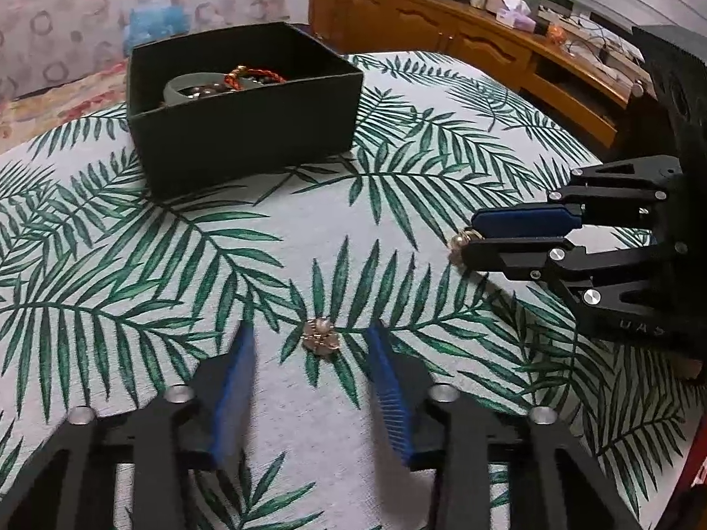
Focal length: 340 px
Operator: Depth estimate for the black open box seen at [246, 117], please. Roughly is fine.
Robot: The depth is 16cm.
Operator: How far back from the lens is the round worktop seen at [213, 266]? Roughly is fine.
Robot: Its depth is about 15cm.
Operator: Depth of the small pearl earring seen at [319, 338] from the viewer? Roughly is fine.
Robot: Estimated at 13cm.
